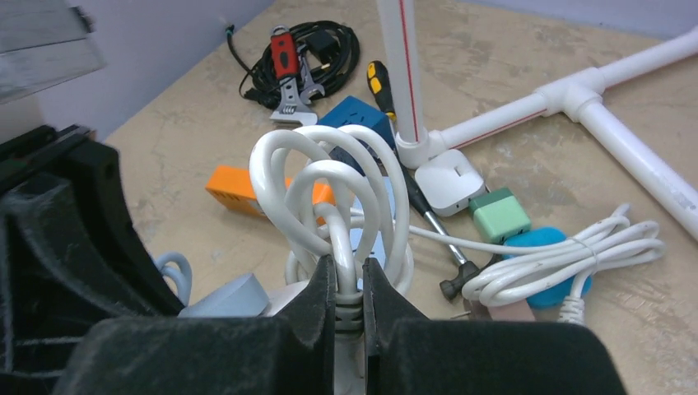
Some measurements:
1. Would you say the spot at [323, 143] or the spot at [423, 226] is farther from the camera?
The spot at [423, 226] is deeper.
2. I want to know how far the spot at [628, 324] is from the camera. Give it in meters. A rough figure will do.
It's about 0.28 meters away.
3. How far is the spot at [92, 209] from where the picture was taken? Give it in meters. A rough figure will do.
Roughly 0.15 meters from the viewpoint.
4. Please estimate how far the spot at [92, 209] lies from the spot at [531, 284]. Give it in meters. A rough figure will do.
approx 0.26 meters
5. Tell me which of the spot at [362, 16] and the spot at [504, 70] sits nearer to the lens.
The spot at [504, 70] sits closer.
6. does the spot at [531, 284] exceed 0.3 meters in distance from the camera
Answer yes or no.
No
